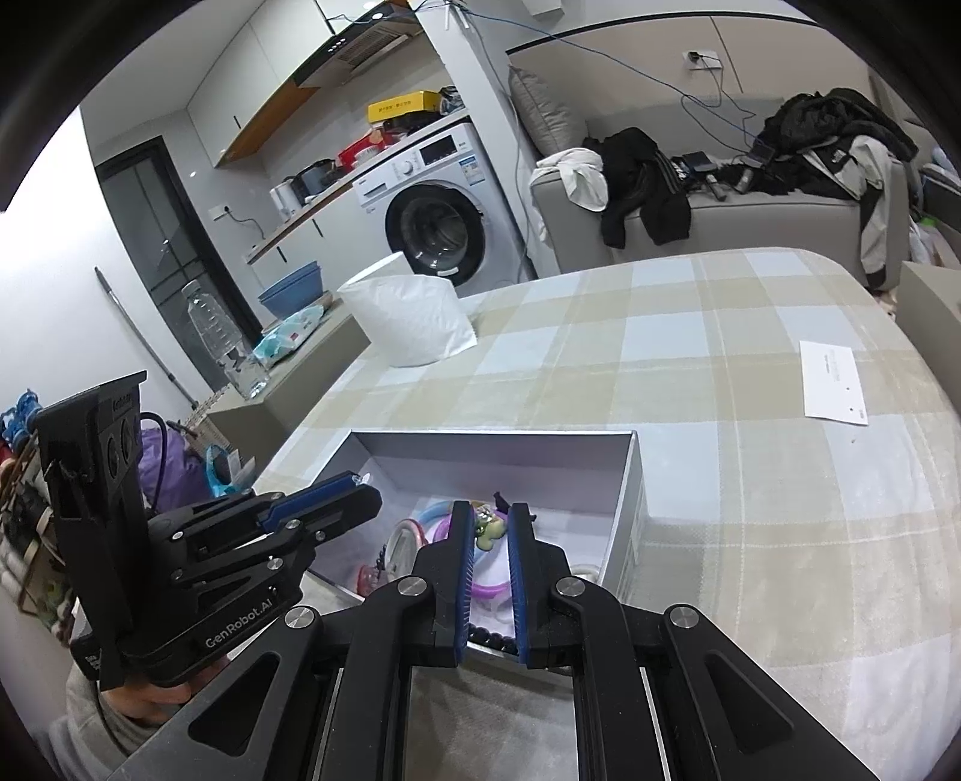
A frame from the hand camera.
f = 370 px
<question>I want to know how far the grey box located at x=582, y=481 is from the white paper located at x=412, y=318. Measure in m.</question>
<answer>0.310</answer>
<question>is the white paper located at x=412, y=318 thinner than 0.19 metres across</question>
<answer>yes</answer>
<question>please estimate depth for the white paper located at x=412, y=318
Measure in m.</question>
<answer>0.411</answer>
